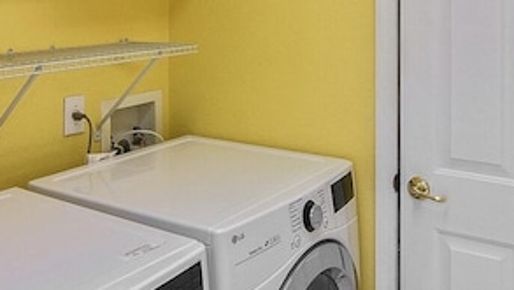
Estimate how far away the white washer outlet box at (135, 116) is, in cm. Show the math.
Edges: (100, 130), (161, 130)
Physical size ≈ 22.0 cm
Size in the image = 161 − 100 = 61 px
Focal length ≈ 660 px
Distance = focal length × physical size / size in the image = 660 × 22.0 / 61 = 238.0 cm
